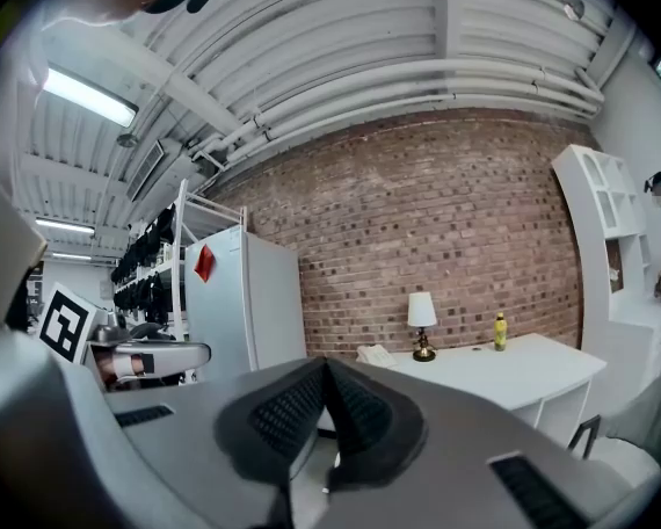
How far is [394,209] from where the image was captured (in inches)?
44.12

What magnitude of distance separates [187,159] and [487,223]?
101.87 inches

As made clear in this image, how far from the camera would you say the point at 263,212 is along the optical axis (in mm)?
1489

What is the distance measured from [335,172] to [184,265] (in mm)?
1240

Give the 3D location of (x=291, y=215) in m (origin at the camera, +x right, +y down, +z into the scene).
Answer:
(-0.315, -0.402, 1.383)

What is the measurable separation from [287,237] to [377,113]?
131.3 cm

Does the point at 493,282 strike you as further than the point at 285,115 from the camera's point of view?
No

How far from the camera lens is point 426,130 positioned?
3.615 feet

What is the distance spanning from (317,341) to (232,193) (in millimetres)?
1719

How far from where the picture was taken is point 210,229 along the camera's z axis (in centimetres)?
144.5

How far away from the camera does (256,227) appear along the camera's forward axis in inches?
58.84

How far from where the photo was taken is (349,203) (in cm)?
123.1

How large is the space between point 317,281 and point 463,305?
98.4 centimetres

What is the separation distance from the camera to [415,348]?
3.210ft

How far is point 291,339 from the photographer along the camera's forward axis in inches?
39.75

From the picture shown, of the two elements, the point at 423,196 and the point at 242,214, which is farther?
the point at 242,214

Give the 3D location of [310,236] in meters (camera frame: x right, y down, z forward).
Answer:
(-0.152, -0.214, 1.304)

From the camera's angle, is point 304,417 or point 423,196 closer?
point 304,417

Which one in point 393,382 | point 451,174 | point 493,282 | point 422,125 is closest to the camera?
point 393,382

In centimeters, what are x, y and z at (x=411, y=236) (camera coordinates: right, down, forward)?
(52.0, -18.6, 106.9)

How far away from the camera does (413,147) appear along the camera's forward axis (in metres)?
1.12

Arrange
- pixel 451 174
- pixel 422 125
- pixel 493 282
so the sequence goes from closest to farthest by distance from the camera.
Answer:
1. pixel 493 282
2. pixel 451 174
3. pixel 422 125

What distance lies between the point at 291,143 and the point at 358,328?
171.9 centimetres
